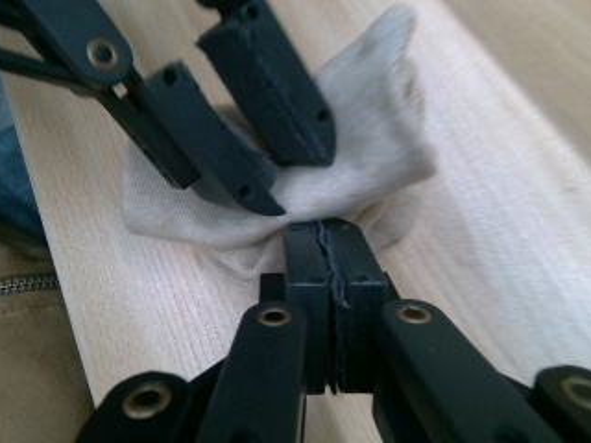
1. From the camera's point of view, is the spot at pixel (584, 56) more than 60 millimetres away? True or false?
true
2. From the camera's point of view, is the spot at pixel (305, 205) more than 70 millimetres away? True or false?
true
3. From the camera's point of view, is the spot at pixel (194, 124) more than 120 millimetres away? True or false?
false
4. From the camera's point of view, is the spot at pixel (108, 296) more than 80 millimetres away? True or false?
true
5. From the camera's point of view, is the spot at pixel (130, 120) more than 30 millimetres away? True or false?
true
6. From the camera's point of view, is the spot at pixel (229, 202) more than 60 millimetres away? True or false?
true
